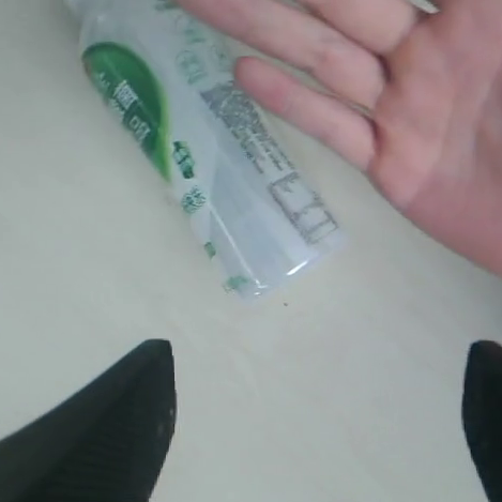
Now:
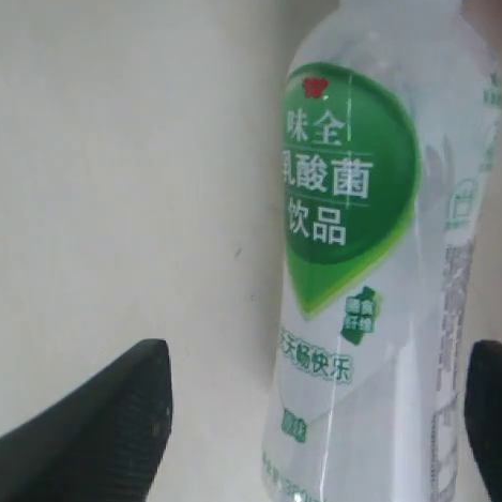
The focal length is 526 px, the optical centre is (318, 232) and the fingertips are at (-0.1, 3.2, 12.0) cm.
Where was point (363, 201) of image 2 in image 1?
[138, 101]
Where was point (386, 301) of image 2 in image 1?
[189, 141]
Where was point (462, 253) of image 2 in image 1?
[218, 91]
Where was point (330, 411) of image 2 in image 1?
[212, 223]
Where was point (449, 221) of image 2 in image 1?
[188, 79]
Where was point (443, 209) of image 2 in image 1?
[178, 74]
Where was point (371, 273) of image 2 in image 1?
[170, 133]
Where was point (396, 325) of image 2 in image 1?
[204, 151]
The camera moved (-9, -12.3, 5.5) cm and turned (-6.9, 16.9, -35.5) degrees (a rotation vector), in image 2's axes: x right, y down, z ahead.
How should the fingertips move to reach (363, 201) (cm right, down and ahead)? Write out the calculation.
In image 1: (138, 101)
Lens distortion: small
Corrected for the turn = (138, 101) rotated by (6.9, -16.9, 35.5) degrees = (96, -137)
Shift in y = -137 − 201 = -338 px
Pixels from centre = -137 − 232 = -369 px
Depth = (focal length × move down − pixels from centre × move ahead) / shift = (526 × (-12.3) − (-369) × 5.5) / (-338) = (-6469.8 − (-2029.5)) / (-338) = -4440.3 / (-338) = 13.1 cm
Right of the camera = (x − centre x) × depth / focal length = (363 − 318) × 13.1 / 526 = 1.1 cm
Down from the camera = (y − centre y) × depth / focal length = (201 − 232) × 13.1 / 526 = -0.8 cm
Offset = (right, down, depth) − fingertips = (1.1, -0.8, 13.1) − (-0.1, 3.2, 12.0) = (1.2, -4.0, 1.1) cm
Is that point where the fingertips would close? no
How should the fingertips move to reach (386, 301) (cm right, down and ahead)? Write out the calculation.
In image 1: (189, 141)
Lens distortion: small
Corrected for the turn = (189, 141) rotated by (6.9, -16.9, 35.5) degrees = (123, -54)
Shift in y = -54 − 301 = -355 px
Pixels from centre = -54 − 232 = -286 px
Depth = (focal length × move down − pixels from centre × move ahead) / shift = (526 × (-12.3) − (-286) × 5.5) / (-355) = (-6469.8 − (-1573)) / (-355) = -4896.8 / (-355) = 13.8 cm
Right of the camera = (x − centre x) × depth / focal length = (386 − 318) × 13.8 / 526 = 1.8 cm
Down from the camera = (y − centre y) × depth / focal length = (301 − 232) × 13.8 / 526 = 1.8 cm
Offset = (right, down, depth) − fingertips = (1.8, 1.8, 13.8) − (-0.1, 3.2, 12.0) = (1.9, -1.4, 1.8) cm
Is that point where the fingertips would close? no
